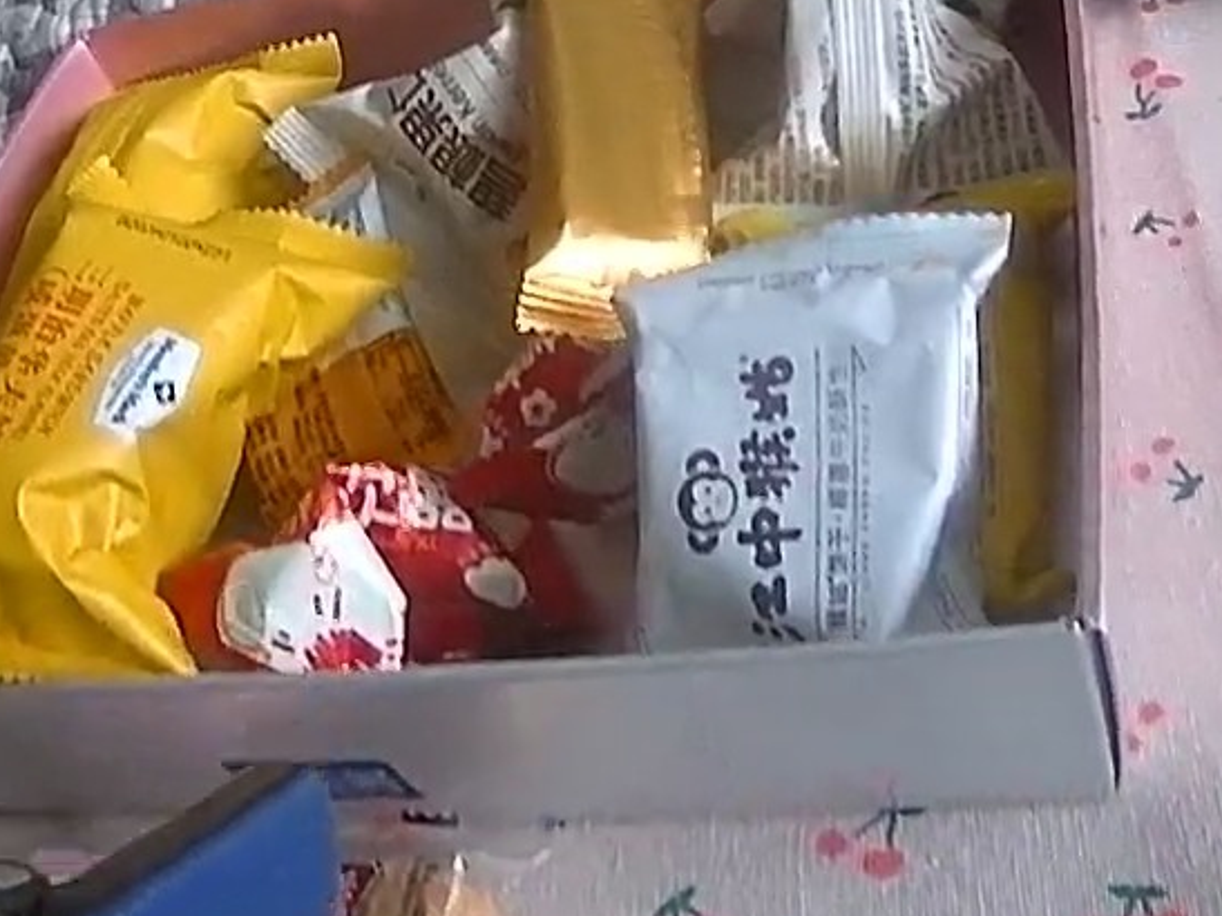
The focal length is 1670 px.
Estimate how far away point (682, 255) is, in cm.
28.5
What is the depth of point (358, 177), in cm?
32.5
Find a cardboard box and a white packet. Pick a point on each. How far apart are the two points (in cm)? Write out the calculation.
Cardboard box: at (995, 711), depth ~ 22.2 cm
White packet: at (796, 378), depth ~ 24.4 cm
Gap in the image plane ~ 5.3 cm
Depth gap = 24.4 - 22.2 = 2.2 cm
Straight-line distance = sqrt(gap in the image plane**2 + depth gap**2) = sqrt(5.3**2 + 2.2**2) = 5.7 cm
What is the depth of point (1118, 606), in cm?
26.1
